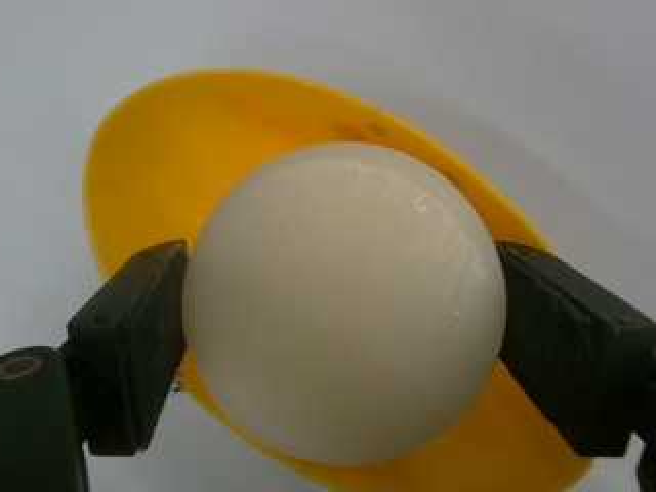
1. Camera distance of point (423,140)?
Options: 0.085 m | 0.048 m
0.085 m
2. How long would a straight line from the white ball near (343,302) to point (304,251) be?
0.012 m.
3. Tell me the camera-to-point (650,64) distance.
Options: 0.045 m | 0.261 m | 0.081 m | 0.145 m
0.145 m
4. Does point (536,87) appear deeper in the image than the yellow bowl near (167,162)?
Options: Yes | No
Yes
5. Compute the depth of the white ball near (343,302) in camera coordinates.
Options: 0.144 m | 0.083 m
0.083 m
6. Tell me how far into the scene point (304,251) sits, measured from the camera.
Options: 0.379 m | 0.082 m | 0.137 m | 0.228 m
0.082 m
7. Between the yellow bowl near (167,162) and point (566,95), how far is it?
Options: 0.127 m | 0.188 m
0.127 m
